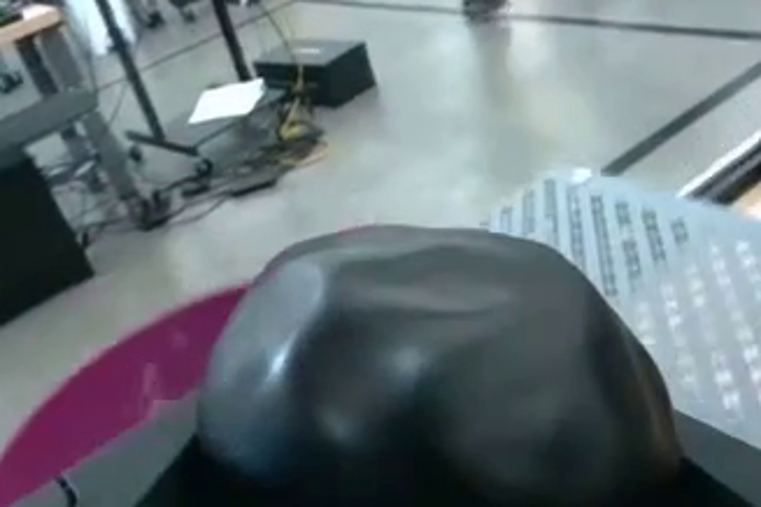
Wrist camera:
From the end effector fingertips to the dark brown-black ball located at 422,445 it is 4 cm.
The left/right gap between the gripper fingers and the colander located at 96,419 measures 10 cm left.
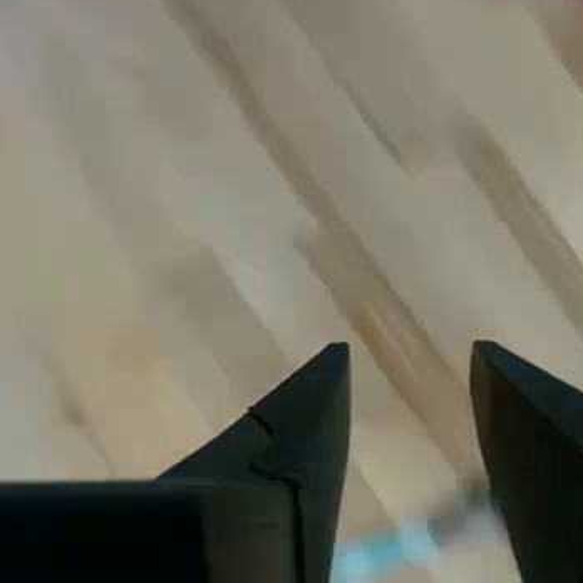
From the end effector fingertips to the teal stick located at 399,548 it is 16 cm.
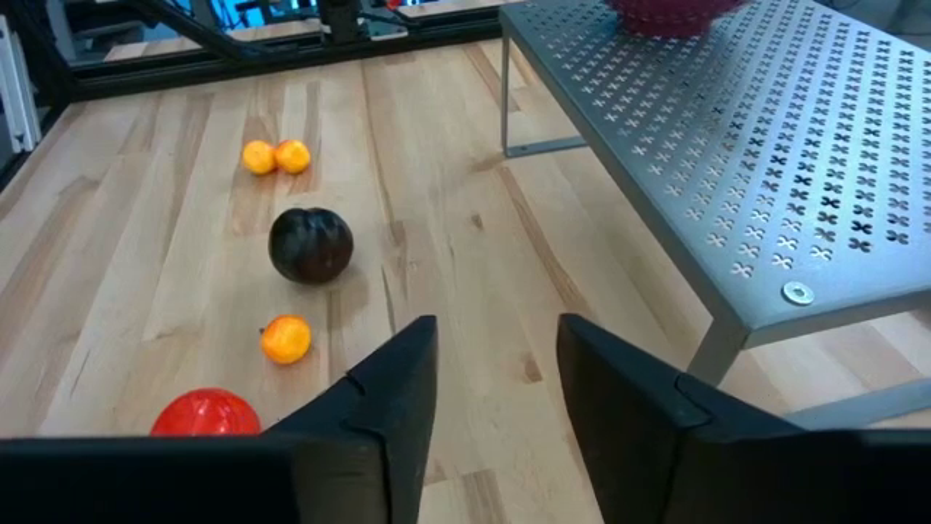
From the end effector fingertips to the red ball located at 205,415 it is 21 cm.
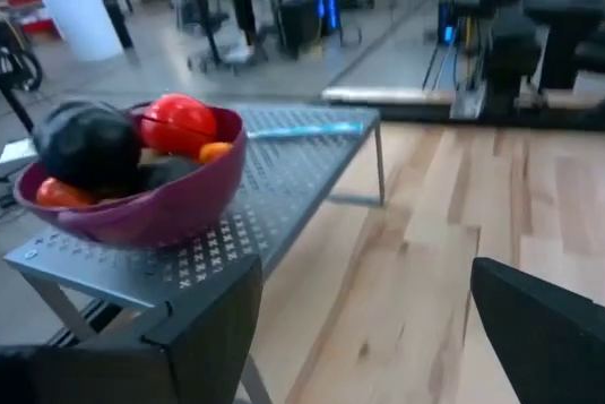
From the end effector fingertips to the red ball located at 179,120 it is 22 cm.
